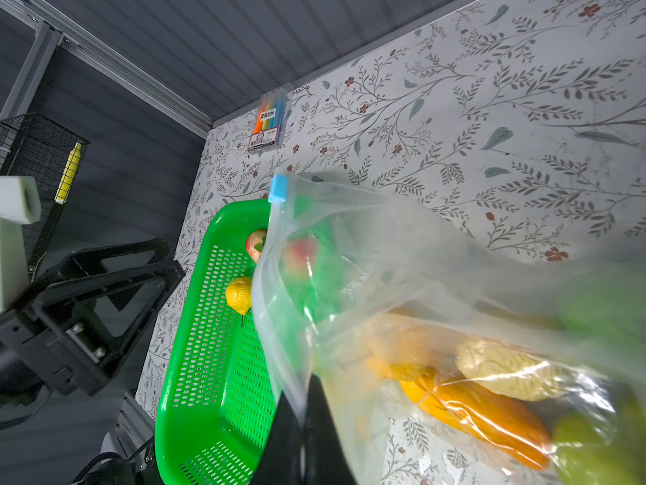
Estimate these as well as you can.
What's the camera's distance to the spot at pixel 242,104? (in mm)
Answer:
roughly 738 millimeters
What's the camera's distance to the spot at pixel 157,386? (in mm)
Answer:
roughly 599 millimeters
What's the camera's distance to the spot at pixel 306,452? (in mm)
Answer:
roughly 66 millimeters
